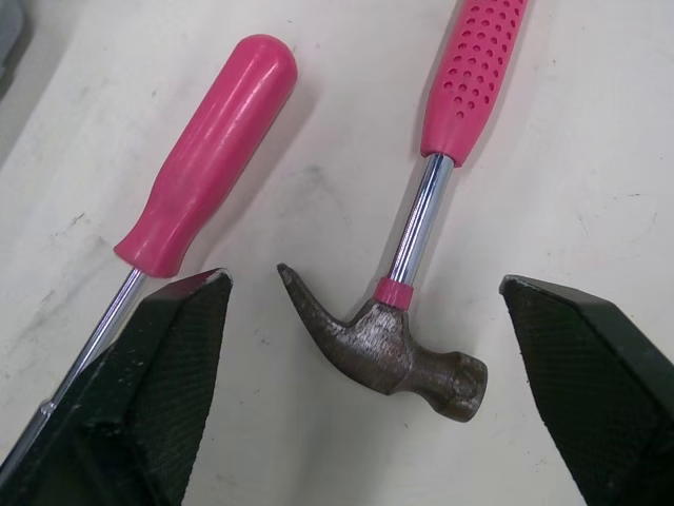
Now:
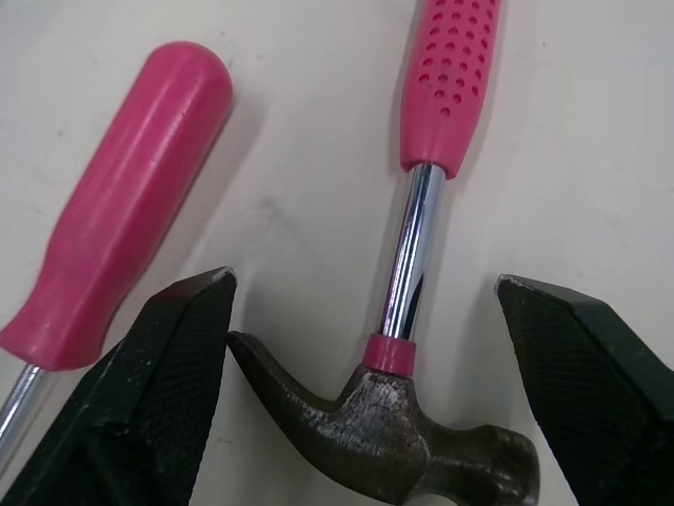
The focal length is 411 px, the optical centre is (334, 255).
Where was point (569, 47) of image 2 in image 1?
[573, 66]
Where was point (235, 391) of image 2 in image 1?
[279, 304]
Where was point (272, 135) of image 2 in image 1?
[322, 114]
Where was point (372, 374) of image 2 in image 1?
[379, 305]
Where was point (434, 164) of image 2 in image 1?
[445, 155]
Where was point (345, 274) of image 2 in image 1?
[368, 231]
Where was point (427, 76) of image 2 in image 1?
[450, 83]
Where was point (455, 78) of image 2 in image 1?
[472, 88]
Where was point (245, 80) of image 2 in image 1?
[305, 65]
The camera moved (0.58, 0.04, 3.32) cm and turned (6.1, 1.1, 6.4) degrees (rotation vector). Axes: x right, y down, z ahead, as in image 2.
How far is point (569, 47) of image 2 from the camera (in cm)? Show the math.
In image 1: (573, 66)
Lens distortion: small
Without the rotation = (573, 66) rotated by (-6.1, -1.1, -6.4) degrees = (533, 95)
Shift in y = 95 - 47 = 48 px
Pixels from centre = 95 - 255 = -160 px
Depth = (focal length * move down - pixels from centre * move ahead) / shift = (411 * 0.04 - (-160) * 3.32) / 48 = (16.44 - (-531.2)) / 48 = 547.64 / 48 = 11.4 cm
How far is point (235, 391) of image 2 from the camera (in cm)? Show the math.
In image 1: (279, 304)
Lens distortion: small
Without the rotation = (279, 304) rotated by (-6.1, -1.1, -6.4) degrees = (278, 356)
Shift in x = 278 - 235 = 43 px
Pixels from centre = 278 - 334 = -56 px
Depth = (focal length * move right - pixels from centre * move ahead) / shift = (411 * 0.58 - (-56) * 3.32) / 43 = (238.38 - (-185.92)) / 43 = 424.3 / 43 = 9.9 cm
